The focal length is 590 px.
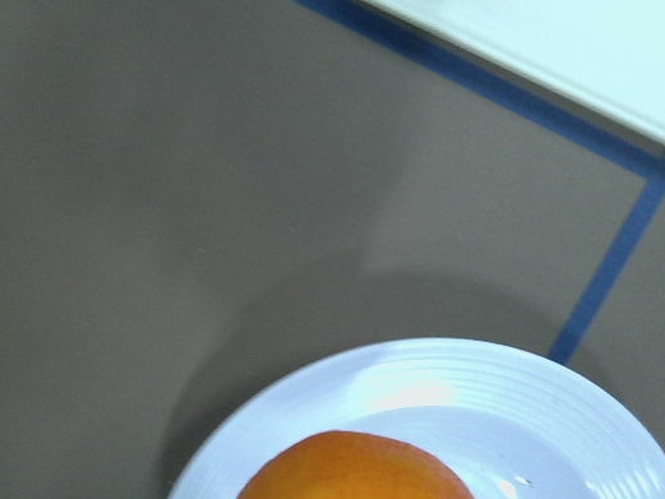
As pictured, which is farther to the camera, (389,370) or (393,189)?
(393,189)

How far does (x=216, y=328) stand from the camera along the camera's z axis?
0.833 ft

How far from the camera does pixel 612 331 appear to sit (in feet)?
0.85

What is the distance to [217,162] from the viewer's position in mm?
249

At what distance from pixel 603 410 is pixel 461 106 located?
0.436 feet

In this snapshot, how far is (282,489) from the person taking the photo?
0.517 ft

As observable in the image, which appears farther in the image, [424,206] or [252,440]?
[424,206]

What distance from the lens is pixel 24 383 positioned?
0.25 m

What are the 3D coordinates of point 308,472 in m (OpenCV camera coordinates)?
(-0.007, 0.061, 0.159)

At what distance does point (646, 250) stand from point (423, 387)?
0.374 feet

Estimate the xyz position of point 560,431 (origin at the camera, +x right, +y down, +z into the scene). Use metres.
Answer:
(0.090, 0.072, 0.236)

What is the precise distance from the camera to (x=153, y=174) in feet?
0.81

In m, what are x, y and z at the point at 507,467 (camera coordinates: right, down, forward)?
(0.072, 0.090, 0.245)

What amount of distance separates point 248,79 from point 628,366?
0.20m

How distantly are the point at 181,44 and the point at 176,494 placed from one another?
184 mm

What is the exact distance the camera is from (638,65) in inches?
9.73

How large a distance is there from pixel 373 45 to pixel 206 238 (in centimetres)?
10.5

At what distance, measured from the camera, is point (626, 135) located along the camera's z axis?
0.825ft

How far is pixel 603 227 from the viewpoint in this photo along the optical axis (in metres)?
0.26

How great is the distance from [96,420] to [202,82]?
0.15 m
